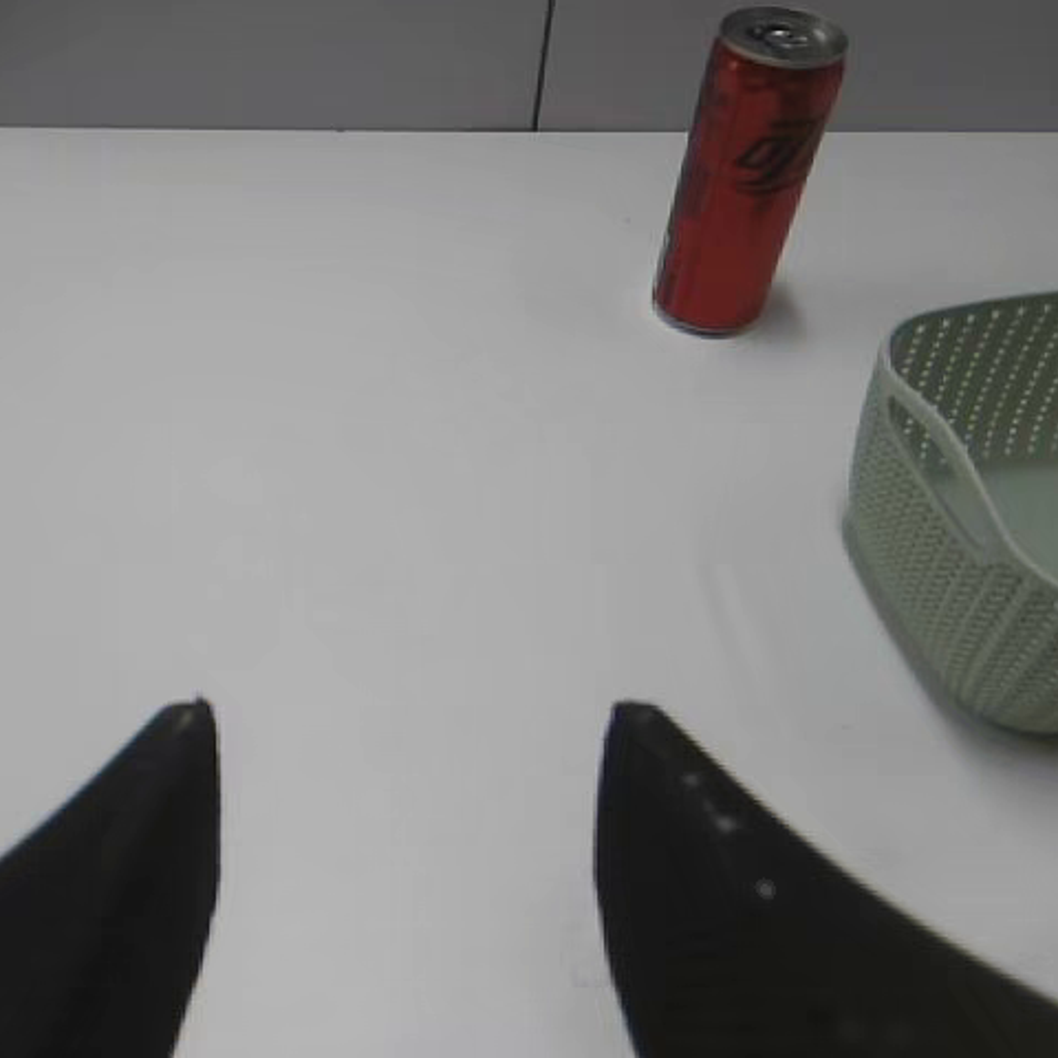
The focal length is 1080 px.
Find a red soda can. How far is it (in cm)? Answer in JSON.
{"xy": [746, 173], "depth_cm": 50.9}
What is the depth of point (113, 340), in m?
0.582
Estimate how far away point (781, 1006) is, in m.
0.069
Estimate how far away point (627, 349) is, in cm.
55.5
